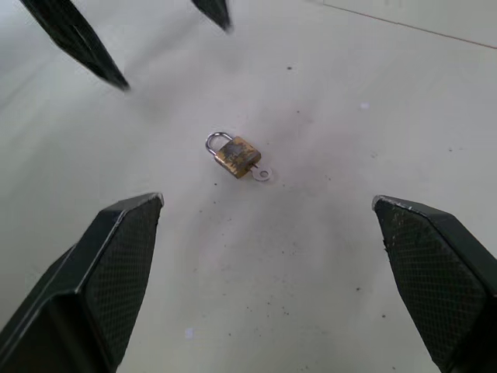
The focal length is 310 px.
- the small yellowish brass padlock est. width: 1.0 in
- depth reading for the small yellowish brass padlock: 8.1 in
